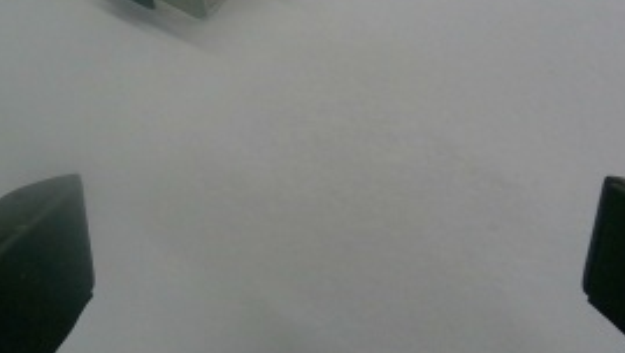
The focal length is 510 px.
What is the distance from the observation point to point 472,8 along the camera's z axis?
252mm

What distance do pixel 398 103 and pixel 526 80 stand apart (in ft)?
0.197

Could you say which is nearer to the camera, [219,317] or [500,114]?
[219,317]

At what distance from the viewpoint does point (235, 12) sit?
250 mm

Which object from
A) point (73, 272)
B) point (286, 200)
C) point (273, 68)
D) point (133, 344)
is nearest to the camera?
point (73, 272)

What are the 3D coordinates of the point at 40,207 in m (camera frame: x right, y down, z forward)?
(-0.041, 0.005, 0.074)

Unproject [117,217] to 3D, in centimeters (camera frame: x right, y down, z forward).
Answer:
(-7.9, 1.6, 20.0)

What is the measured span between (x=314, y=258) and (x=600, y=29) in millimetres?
179

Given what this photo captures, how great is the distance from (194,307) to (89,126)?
3.80 inches

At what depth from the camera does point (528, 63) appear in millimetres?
237

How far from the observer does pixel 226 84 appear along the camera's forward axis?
230 millimetres

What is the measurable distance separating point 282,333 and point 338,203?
55mm

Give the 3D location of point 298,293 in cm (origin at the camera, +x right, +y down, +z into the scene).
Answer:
(-0.5, 4.3, 18.8)

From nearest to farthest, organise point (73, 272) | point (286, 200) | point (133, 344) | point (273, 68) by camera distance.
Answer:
1. point (73, 272)
2. point (133, 344)
3. point (286, 200)
4. point (273, 68)

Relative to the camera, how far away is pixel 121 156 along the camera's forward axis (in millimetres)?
213

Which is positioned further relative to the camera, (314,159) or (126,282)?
(314,159)

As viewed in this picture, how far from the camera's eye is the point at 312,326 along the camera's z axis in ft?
0.598

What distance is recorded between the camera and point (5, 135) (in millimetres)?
217

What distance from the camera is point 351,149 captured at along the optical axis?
21.5cm

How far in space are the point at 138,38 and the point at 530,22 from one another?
7.54 inches

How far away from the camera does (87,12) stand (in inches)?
9.86

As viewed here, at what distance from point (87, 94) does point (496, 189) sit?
185mm
